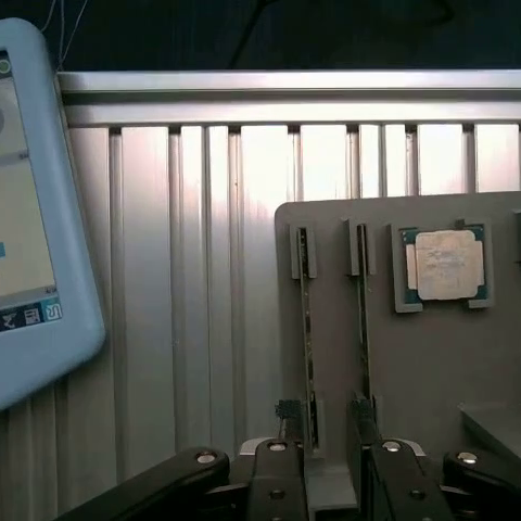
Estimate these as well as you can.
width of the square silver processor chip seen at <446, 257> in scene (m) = 0.049
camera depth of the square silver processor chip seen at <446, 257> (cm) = 26.9
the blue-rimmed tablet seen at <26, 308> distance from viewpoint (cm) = 24.9
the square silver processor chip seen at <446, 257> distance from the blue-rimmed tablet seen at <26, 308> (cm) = 25.6
